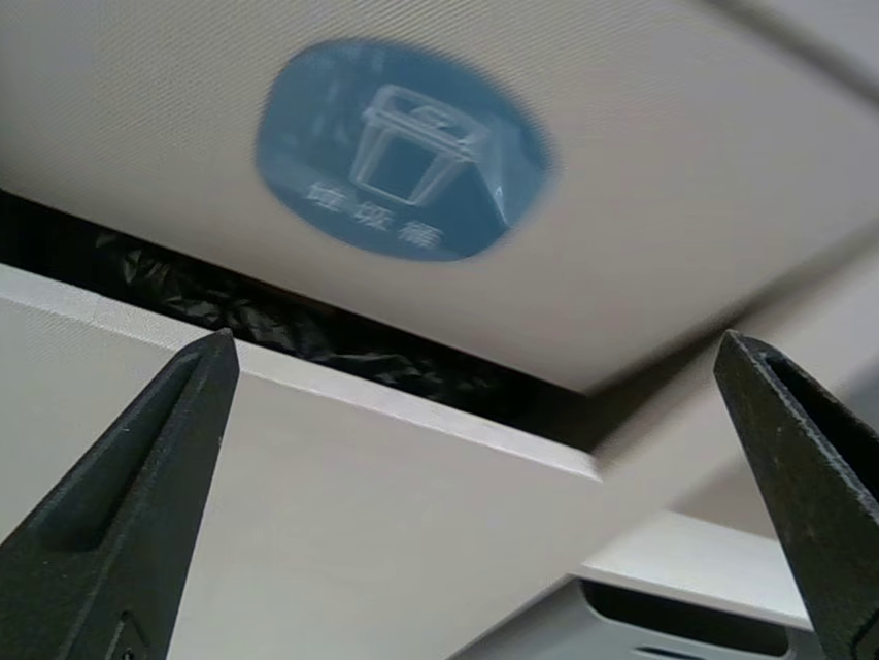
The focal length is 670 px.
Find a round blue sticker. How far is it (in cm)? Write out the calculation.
Position in the image: (401, 151)
Endpoints: (266, 107), (535, 197)
Size in the image = √((535 - 266)² + (197 - 107)²) = 284 px
Actual size ≈ 9.0 cm
Depth = focal length × actual size / size in the image = 670 × 9.0 / 284 = 21.2 cm
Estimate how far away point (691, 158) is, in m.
0.205
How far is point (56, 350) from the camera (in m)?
0.286
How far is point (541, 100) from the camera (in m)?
0.194
